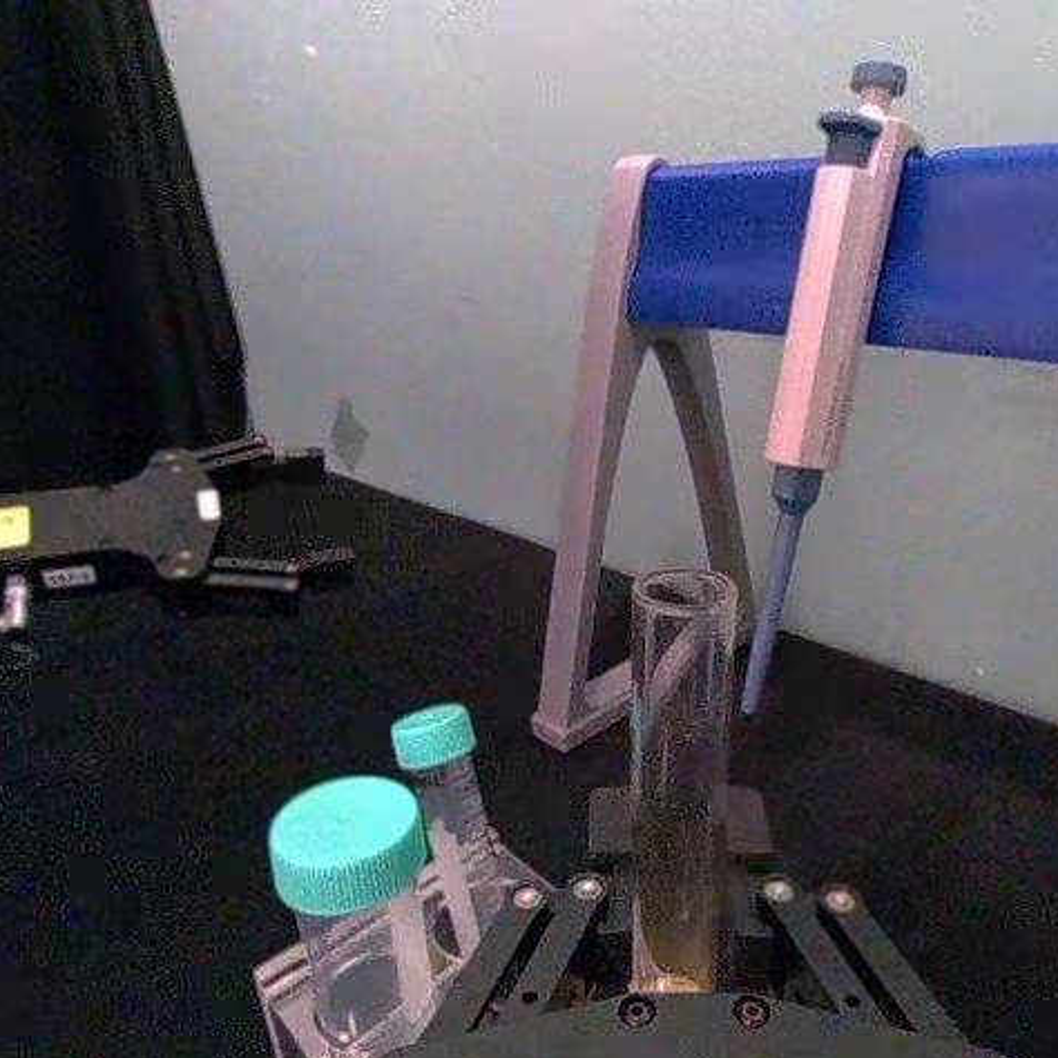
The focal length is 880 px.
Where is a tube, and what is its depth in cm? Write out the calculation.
Location: (681, 771)
Opposite edges: (630, 780), (726, 781)
Span in the image = √((726 - 630)² + (781 - 780)²) = 96 px
True span ≈ 1.5 cm
Depth = focal length × true span / span in the image = 880 × 1.5 / 96 = 13.8 cm
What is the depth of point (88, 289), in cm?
88.7
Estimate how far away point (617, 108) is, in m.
0.52
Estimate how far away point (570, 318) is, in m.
0.61
